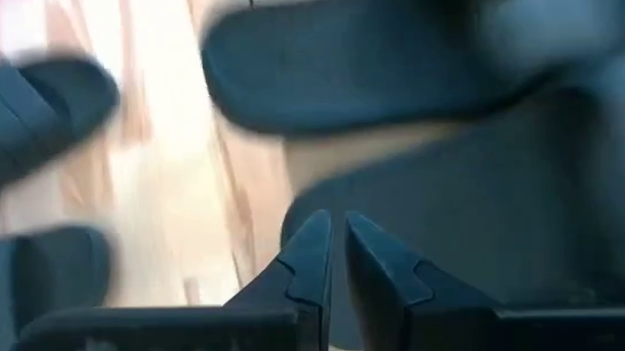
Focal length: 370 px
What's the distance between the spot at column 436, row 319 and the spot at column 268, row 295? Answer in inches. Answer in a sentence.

The distance separating the spot at column 436, row 319 and the spot at column 268, row 295 is roughly 1.0 in.

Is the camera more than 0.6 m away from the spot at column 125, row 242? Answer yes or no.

no

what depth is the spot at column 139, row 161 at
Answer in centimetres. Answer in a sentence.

From the lens, the spot at column 139, row 161 is about 32.5 cm away.

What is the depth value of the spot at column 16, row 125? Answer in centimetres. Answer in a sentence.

The camera is separated from the spot at column 16, row 125 by 27.7 cm.

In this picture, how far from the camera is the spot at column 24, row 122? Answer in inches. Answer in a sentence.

The estimated depth of the spot at column 24, row 122 from the camera is 11.0 in.

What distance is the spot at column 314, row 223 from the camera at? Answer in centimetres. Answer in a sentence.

The distance between the lens and the spot at column 314, row 223 is 9.5 cm.

